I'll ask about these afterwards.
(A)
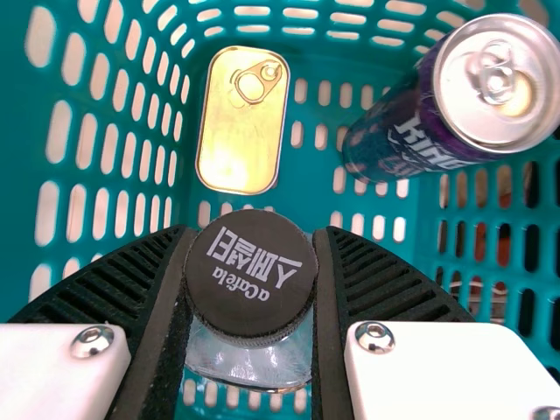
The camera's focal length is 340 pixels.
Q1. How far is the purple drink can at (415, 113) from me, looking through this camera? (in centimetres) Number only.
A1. 14.6

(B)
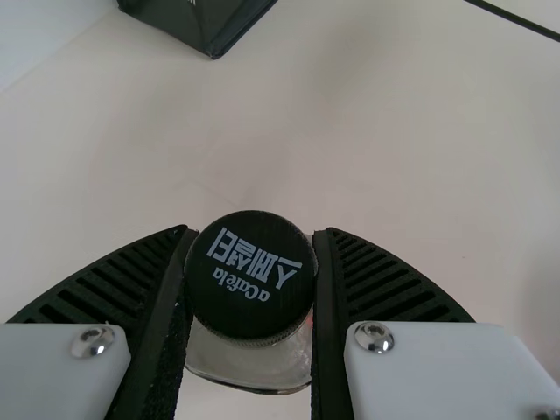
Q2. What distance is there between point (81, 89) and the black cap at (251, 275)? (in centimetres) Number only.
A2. 32.3

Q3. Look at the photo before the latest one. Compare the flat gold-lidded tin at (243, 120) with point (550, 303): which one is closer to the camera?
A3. point (550, 303)

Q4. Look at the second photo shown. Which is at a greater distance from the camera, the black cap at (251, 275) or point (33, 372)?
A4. black cap at (251, 275)

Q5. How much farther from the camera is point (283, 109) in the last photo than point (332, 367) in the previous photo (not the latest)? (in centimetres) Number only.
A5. 27.1

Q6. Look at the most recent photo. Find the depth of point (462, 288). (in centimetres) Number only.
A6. 28.8

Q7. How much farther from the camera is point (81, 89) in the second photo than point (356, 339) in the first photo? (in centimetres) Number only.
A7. 26.1

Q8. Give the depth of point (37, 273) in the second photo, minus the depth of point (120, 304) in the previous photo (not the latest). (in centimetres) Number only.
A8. 17.6

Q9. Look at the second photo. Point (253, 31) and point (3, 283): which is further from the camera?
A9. point (253, 31)

